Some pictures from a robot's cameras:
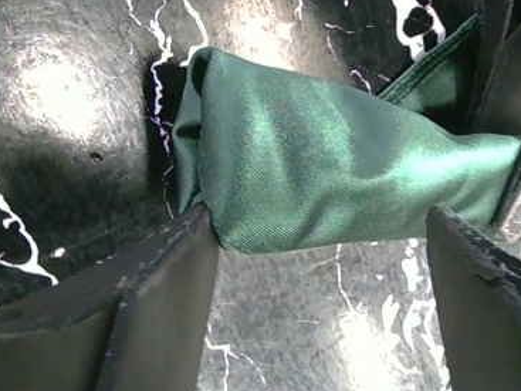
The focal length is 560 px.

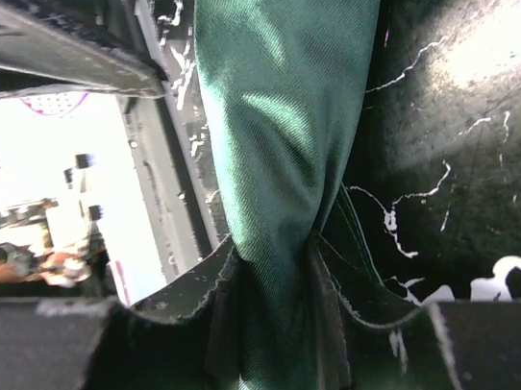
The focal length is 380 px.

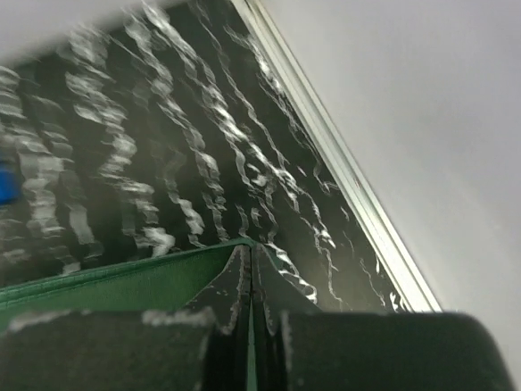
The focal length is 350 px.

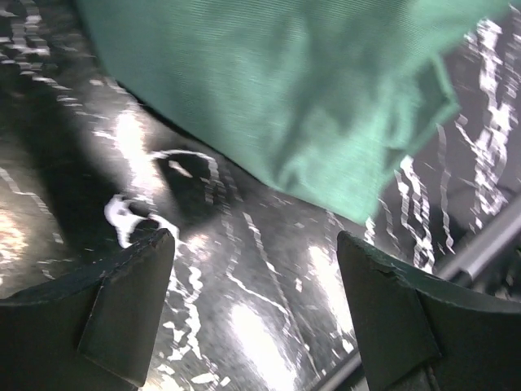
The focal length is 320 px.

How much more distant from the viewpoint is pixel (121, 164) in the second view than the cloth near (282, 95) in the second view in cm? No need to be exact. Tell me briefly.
36 centimeters, approximately.
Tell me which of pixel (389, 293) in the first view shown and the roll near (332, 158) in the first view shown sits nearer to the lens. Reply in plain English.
Looks like the roll near (332, 158) in the first view shown.
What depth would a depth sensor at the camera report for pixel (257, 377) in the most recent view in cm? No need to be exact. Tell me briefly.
22 centimeters from the camera.
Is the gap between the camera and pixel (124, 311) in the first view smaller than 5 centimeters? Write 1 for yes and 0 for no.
0
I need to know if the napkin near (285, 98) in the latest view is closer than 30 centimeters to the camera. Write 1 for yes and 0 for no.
1
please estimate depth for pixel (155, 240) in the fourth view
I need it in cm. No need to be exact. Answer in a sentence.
It's 13 centimeters away.
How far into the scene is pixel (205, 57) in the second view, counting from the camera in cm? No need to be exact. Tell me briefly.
10 centimeters from the camera.
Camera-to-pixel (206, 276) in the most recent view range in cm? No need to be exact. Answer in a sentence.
I'd say 18 centimeters.
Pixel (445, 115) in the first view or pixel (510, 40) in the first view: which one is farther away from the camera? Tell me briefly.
Looks like pixel (445, 115) in the first view.
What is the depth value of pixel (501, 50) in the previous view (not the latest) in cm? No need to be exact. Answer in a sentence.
It's about 26 centimeters away.
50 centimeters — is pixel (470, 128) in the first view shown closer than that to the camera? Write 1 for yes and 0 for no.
1
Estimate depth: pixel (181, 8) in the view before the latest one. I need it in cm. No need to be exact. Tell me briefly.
Somewhere near 56 centimeters.
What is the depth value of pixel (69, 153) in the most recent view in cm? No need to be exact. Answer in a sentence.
It's roughly 14 centimeters from the lens.
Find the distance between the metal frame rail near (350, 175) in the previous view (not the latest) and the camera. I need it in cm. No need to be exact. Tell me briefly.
About 51 centimeters.
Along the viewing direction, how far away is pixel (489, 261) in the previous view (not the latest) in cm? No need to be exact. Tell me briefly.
Maybe 37 centimeters.
